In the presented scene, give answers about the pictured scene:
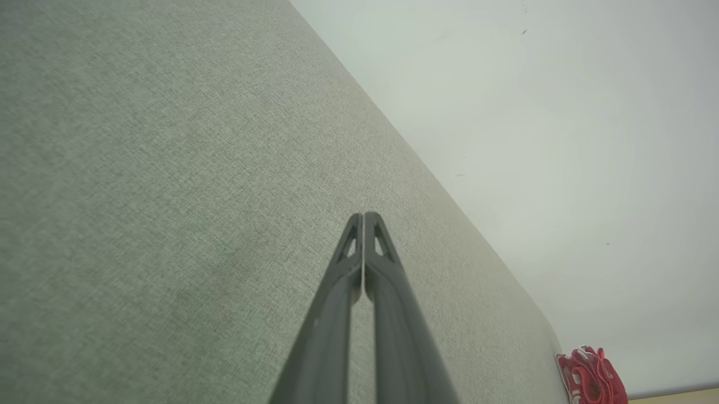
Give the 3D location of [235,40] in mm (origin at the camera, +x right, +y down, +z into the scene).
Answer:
(-107, -150, 228)

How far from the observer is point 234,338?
0.136 m

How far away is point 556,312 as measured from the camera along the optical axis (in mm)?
853

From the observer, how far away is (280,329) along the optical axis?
153 mm

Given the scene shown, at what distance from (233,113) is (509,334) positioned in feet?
1.389

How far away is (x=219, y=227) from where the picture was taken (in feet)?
0.495

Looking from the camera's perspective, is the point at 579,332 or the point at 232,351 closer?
the point at 232,351

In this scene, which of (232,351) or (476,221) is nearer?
(232,351)

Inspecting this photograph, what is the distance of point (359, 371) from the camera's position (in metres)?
0.176

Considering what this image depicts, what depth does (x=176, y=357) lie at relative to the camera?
116mm

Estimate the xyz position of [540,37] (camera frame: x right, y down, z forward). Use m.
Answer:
(0.327, -0.320, 0.473)

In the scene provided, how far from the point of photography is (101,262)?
0.359 ft

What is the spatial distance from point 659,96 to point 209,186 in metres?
0.765

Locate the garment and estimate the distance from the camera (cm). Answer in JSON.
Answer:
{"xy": [592, 374], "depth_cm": 45.8}

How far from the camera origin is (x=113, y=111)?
0.440 ft

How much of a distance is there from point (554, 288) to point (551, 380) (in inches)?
18.28

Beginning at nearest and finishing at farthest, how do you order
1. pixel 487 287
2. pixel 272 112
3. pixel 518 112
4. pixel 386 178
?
pixel 272 112 < pixel 386 178 < pixel 487 287 < pixel 518 112

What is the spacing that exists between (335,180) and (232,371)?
15.5cm
